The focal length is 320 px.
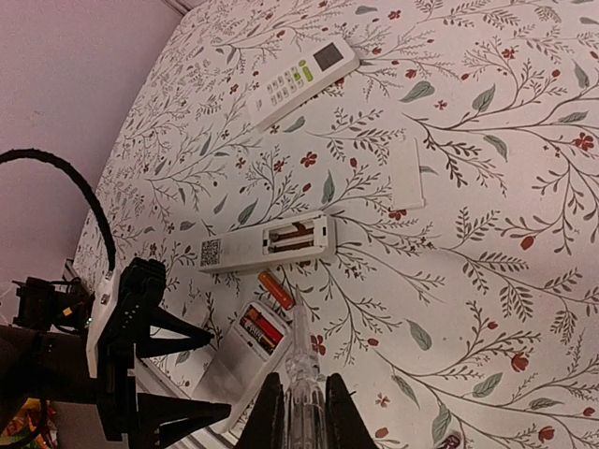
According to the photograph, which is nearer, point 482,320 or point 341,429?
point 341,429

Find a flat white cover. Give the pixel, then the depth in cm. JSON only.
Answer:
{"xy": [408, 173], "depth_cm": 24.2}

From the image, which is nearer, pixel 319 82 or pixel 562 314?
pixel 562 314

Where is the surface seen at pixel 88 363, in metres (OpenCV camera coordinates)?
(-0.151, 0.100, 0.178)

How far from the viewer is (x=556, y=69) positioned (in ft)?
0.617

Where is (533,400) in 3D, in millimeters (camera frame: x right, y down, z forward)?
(150, 114, 145)

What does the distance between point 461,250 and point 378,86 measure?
0.569 feet

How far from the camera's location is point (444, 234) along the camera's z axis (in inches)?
8.43

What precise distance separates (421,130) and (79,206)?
734mm

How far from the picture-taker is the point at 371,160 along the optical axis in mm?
265

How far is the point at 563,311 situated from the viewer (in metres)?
0.152

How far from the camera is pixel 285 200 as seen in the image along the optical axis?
0.991ft

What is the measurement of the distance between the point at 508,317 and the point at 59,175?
818 millimetres

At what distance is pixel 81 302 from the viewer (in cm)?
46.1

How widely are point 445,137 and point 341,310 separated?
0.526 ft

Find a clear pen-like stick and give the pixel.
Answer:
(301, 360)

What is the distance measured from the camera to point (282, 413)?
2.73 inches

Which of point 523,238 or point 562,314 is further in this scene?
point 523,238

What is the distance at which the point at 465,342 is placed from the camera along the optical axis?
0.184m
